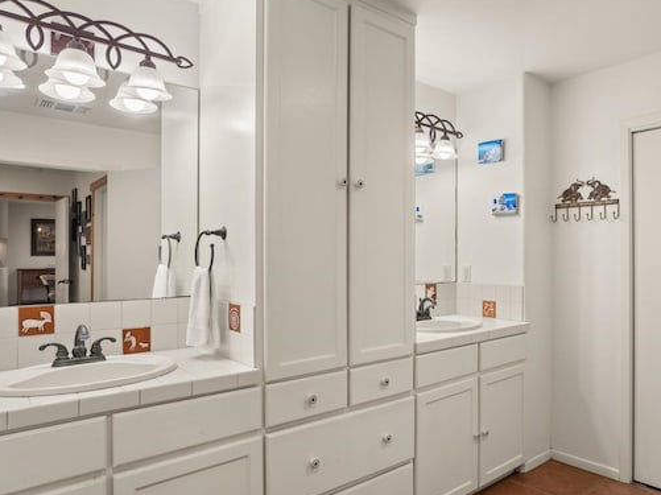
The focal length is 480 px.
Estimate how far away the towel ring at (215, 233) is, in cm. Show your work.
Edge pixels: (194, 260), (226, 228)
Physical size ≈ 19.1 cm
Size in pixels = √((226 - 194)² + (260 - 228)²) = 45 px
Distance from the camera = focal length × physical size / size in pixels = 480 × 19.1 / 45 = 203.7 cm
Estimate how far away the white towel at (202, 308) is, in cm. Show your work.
Edge pixels: (207, 268), (201, 351)
Physical size ≈ 33.2 cm
Size in pixels = √((207 - 201)² + (351 - 268)²) = 83 px
Distance from the camera = focal length × physical size / size in pixels = 480 × 33.2 / 83 = 192.0 cm
